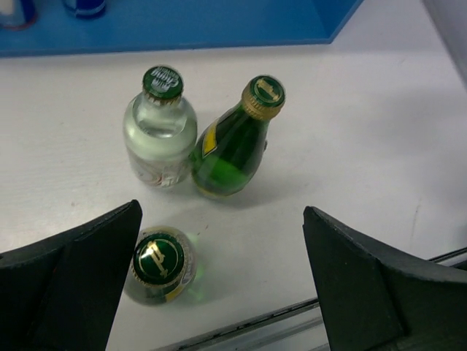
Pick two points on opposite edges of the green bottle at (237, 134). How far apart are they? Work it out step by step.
Physical size ~ 5.1 cm
Edge pixels: (213, 122), (265, 149)
Apparent size = sqrt((265 - 213)**2 + (149 - 122)**2) = 59 px
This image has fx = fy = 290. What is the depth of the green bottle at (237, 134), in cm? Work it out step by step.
Depth = focal length * physical size / apparent size = 290 * 5.1 / 59 = 25.1 cm
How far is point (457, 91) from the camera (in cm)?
53.2
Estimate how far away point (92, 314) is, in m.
0.101
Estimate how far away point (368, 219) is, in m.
0.396
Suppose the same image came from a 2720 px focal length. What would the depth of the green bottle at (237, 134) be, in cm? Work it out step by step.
Depth = focal length * physical size / apparent size = 2720 * 5.1 / 59 = 235.1 cm
